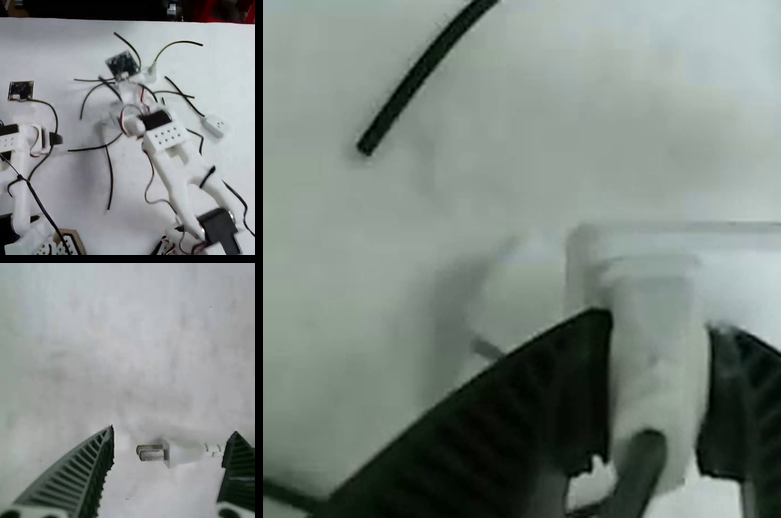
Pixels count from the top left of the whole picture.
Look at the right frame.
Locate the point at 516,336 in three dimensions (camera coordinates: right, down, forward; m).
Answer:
(-0.001, 0.016, 0.212)

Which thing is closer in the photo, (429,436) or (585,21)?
(429,436)

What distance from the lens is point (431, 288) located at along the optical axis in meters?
0.218

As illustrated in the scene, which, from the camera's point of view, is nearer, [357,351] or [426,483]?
[426,483]

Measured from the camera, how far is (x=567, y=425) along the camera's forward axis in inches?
4.70

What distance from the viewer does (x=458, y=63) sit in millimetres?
226

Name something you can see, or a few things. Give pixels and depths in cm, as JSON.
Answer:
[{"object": "white two-prong plug", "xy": [654, 416], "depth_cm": 11.9}]

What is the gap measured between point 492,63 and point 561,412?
0.406 feet

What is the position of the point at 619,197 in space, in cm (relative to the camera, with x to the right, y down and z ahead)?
(2.1, -1.3, 21.6)

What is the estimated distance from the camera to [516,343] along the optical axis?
0.212 meters

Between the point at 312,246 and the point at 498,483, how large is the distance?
0.417 ft

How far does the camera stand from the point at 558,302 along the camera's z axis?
21.1 centimetres

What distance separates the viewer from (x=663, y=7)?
0.222 m

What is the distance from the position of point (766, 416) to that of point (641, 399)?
0.60 inches

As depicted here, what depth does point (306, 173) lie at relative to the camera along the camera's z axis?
225mm

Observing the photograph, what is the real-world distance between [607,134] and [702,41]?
0.030 metres

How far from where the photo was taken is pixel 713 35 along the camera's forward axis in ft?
0.721

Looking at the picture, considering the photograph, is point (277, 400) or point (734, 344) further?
point (277, 400)
